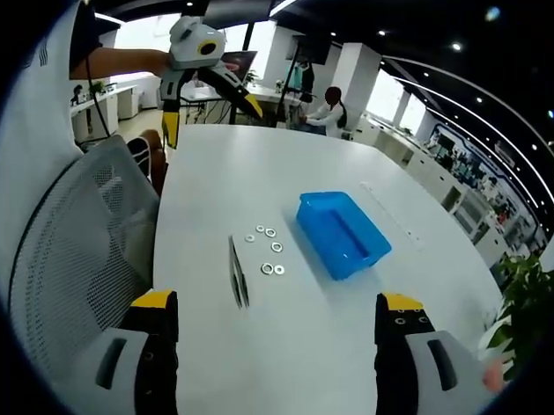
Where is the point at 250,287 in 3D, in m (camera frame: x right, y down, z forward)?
(-0.037, 0.111, 0.239)

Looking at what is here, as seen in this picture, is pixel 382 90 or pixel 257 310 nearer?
pixel 257 310

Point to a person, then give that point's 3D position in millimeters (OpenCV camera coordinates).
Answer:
[330, 110], at (667, -1222, 2039)

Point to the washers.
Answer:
[277,247]

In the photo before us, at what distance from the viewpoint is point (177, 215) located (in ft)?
0.999

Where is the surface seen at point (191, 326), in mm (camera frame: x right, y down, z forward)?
(-105, 144, 175)

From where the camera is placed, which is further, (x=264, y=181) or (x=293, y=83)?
(x=293, y=83)

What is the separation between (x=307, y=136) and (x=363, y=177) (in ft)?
1.178

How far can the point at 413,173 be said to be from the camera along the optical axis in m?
2.114

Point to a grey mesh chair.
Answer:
[76, 261]

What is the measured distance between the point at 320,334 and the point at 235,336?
111mm

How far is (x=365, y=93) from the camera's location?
3.500 metres

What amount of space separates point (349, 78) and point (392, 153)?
1.992m

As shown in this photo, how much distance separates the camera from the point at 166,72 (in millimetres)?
184

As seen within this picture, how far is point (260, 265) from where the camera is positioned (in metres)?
0.272

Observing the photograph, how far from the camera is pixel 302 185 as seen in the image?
475 mm

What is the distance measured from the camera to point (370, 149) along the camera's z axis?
1037 millimetres

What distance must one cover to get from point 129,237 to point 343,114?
246.2 cm

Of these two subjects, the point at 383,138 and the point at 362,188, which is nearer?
the point at 362,188

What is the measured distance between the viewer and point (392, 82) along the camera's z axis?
368.3 cm
